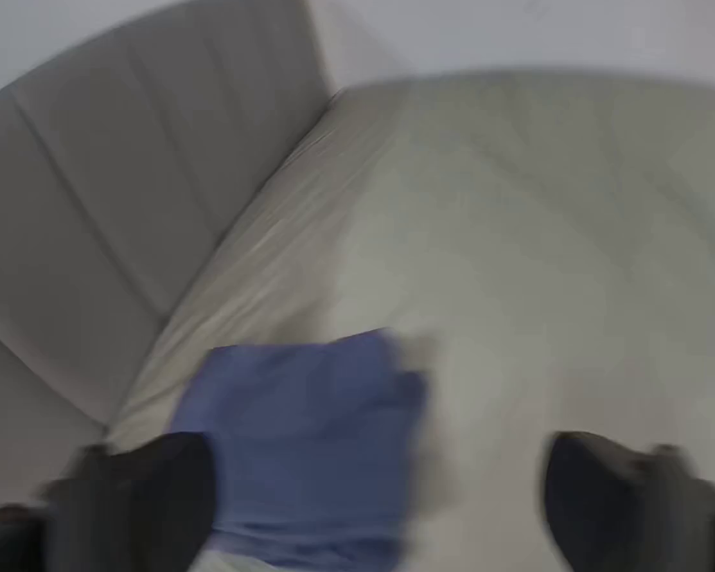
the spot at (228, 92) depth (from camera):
53.1 cm
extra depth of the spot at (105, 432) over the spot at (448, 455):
8.2 cm
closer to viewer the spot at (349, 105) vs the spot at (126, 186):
the spot at (126, 186)
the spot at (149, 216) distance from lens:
41.6 cm
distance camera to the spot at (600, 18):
63.7 cm
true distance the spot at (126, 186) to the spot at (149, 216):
5.3 cm
